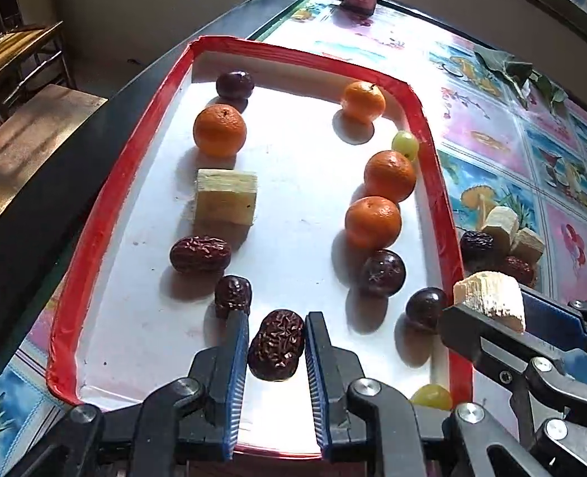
Q: The spot at x=160, y=177 is how far from the camera?
A: 21.3 cm B: 13.3 cm
A: A
Q: What's the camera's distance to the spot at x=110, y=406?
A: 13.9 cm B: 6.8 cm C: 28.3 cm D: 57.7 cm
A: A
Q: please estimate depth for the spot at x=325, y=383
A: 18.0 cm B: 8.6 cm C: 4.1 cm
A: B
Q: For this image, determine the depth of the spot at x=402, y=90.
A: 129.8 cm B: 29.0 cm C: 61.4 cm
A: B
